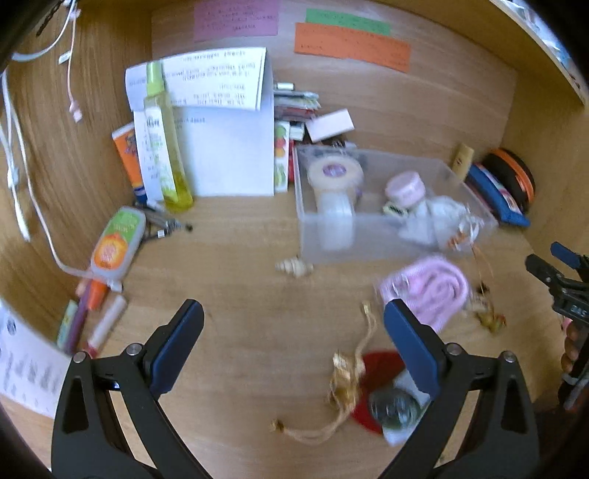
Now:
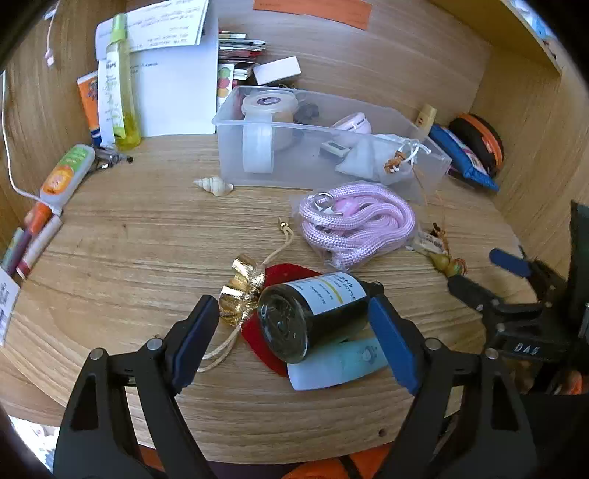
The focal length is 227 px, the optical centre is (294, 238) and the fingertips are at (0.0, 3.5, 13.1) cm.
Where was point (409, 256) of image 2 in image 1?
[463, 319]
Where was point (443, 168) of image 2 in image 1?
[491, 232]
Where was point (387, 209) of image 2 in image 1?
[447, 280]
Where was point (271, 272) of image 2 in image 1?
[368, 362]
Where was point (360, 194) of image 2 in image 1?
[426, 269]
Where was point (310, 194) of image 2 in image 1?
[385, 274]
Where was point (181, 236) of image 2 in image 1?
[275, 326]
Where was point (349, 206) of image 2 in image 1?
[419, 284]
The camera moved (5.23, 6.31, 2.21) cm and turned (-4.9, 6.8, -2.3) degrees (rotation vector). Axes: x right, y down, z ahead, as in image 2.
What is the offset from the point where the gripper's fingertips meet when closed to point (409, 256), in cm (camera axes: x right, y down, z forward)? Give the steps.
Same point in image 1: (463, 319)
Lens distortion: too large to triangulate
Estimated depth ≈ 20.0 cm
Right of the camera ≈ 11.1 cm
Down from the camera ≈ 1.7 cm
From the fingertips = (right, down, depth) - fingertips = (11.1, 1.7, 20.0) - (0.0, 3.5, 13.1) = (11.1, -1.8, 6.9) cm
Would closing now pinch that exact spot? no
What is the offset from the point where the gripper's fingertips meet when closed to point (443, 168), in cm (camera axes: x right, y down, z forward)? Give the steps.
Same point in image 1: (491, 232)
Lens distortion: too large to triangulate
Estimated depth ≈ 21.5 cm
Right of the camera ≈ 17.4 cm
Down from the camera ≈ -8.1 cm
From the fingertips = (right, down, depth) - fingertips = (17.4, -8.1, 21.5) - (0.0, 3.5, 13.1) = (17.4, -11.6, 8.4) cm
Would closing now pinch that exact spot? no
